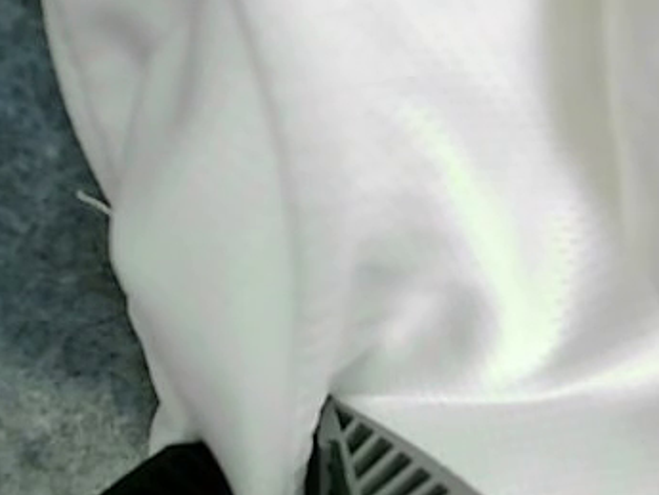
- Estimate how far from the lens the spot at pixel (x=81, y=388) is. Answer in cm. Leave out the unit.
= 11.3
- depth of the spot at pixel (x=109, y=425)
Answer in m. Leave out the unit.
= 0.117
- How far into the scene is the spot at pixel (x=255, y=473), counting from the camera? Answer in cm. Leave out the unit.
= 14.1
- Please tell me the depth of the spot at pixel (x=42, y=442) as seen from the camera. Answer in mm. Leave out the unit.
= 116
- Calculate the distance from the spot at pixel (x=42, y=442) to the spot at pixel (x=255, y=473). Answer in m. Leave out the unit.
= 0.038
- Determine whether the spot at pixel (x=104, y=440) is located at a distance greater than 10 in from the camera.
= No.
